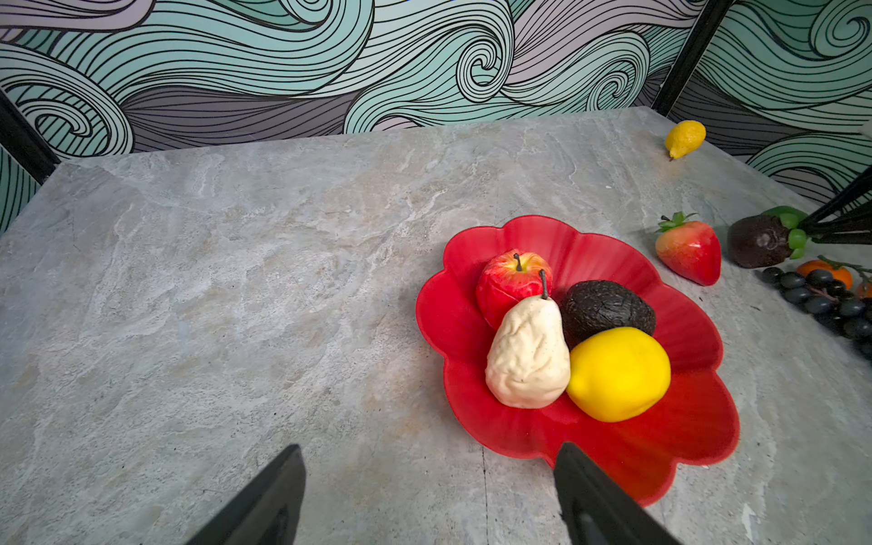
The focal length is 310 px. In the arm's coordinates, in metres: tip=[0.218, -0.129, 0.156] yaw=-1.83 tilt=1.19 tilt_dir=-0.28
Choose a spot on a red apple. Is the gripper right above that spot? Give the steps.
Red apple: pixel (510, 282)
Going straight down, the gripper lands at: (415, 519)
Offset right in the picture ≈ 0.077 m
Offset up in the picture ≈ 0.147 m
Picture right, in the arm's axes = (cos(yaw), sin(yaw)) = (cos(-1.83), sin(-1.83)) = (-0.256, -0.967)
Picture up, in the arm's axes = (-sin(yaw), cos(yaw)) = (0.967, -0.256)
Move = offset right * picture right + offset up * picture up = 0.077 * (-0.256, -0.967) + 0.147 * (0.967, -0.256) = (0.122, -0.112) m
New position = tip + move = (0.218, -0.129) + (0.122, -0.112) = (0.340, -0.241) m
Length of the move = sqrt(0.122^2 + (-0.112)^2) = 0.166 m
Lined up (within 0.02 m)? 0.166 >= 0.02, so no
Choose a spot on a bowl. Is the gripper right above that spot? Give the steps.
Bowl: pixel (686, 430)
Going straight down, the gripper lands at: (415, 519)
Offset right in the picture ≈ 0.195 m
Offset up in the picture ≈ 0.044 m
Picture right, in the arm's axes = (cos(yaw), sin(yaw)) = (cos(-1.83), sin(-1.83)) = (-0.256, -0.967)
Picture up, in the arm's axes = (-sin(yaw), cos(yaw)) = (0.967, -0.256)
Move = offset right * picture right + offset up * picture up = 0.195 * (-0.256, -0.967) + 0.044 * (0.967, -0.256) = (-0.007, -0.200) m
New position = tip + move = (0.218, -0.129) + (-0.007, -0.200) = (0.211, -0.329) m
Length of the move = sqrt((-0.007)^2 + (-0.200)^2) = 0.200 m
Lined up (within 0.02 m)? 0.200 >= 0.02, so no
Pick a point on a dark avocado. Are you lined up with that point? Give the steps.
Dark avocado: pixel (597, 305)
Going straight down, the gripper lands at: (415, 519)
Offset right in the picture ≈ 0.157 m
Offset up in the picture ≈ 0.137 m
Picture right, in the arm's axes = (cos(yaw), sin(yaw)) = (cos(-1.83), sin(-1.83)) = (-0.256, -0.967)
Picture up, in the arm's axes = (-sin(yaw), cos(yaw)) = (0.967, -0.256)
Move = offset right * picture right + offset up * picture up = 0.157 * (-0.256, -0.967) + 0.137 * (0.967, -0.256) = (0.092, -0.187) m
New position = tip + move = (0.218, -0.129) + (0.092, -0.187) = (0.310, -0.316) m
Length of the move = sqrt(0.092^2 + (-0.187)^2) = 0.208 m
Lined up (within 0.02 m)? 0.208 >= 0.02, so no
